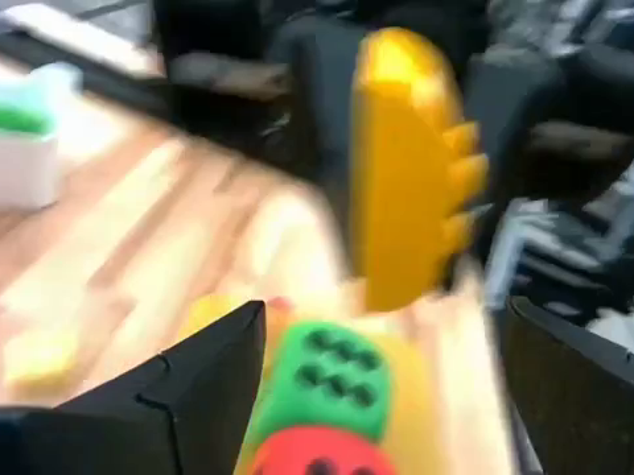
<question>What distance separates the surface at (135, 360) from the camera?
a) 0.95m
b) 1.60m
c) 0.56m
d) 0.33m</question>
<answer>d</answer>
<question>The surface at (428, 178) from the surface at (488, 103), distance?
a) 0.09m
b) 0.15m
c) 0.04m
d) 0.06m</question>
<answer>d</answer>
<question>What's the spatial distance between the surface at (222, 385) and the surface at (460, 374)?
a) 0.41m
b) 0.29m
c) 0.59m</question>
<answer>a</answer>
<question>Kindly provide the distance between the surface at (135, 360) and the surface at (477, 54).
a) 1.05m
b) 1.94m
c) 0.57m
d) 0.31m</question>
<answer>d</answer>
